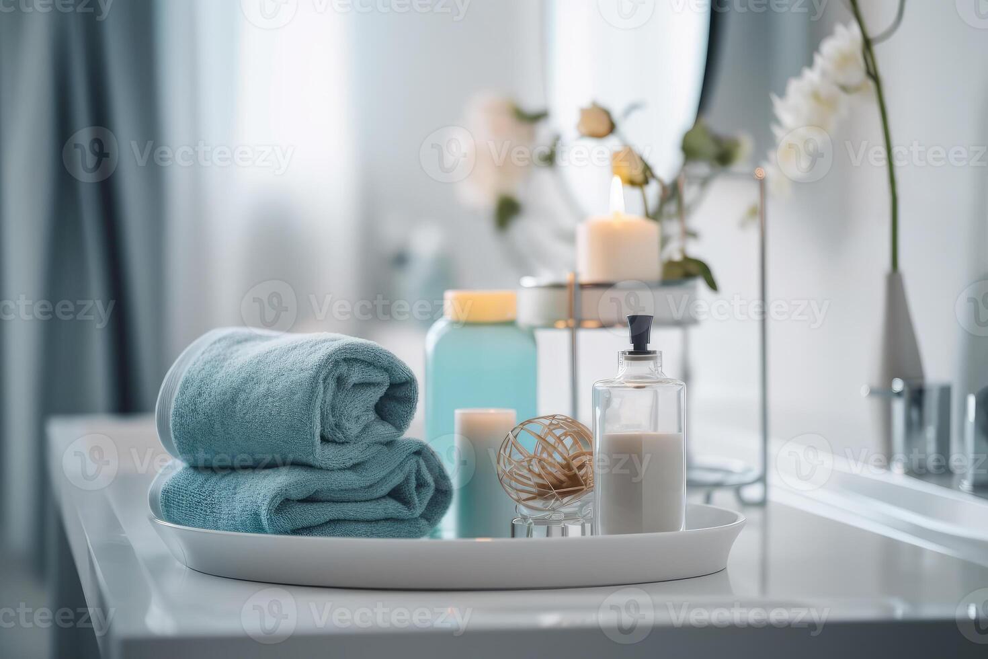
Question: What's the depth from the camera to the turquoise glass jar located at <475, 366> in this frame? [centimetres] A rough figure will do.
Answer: Roughly 124 cm from the viewpoint.

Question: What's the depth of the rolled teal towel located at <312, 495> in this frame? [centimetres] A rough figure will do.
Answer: Roughly 98 cm from the viewpoint.

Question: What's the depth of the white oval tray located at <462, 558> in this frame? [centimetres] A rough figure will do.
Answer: Roughly 92 cm from the viewpoint.

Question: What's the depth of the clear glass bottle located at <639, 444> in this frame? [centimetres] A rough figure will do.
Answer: Roughly 100 cm from the viewpoint.

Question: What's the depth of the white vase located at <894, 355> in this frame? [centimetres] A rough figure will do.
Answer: Roughly 133 cm from the viewpoint.

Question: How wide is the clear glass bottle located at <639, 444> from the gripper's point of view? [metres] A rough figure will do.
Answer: 0.06 m or so.

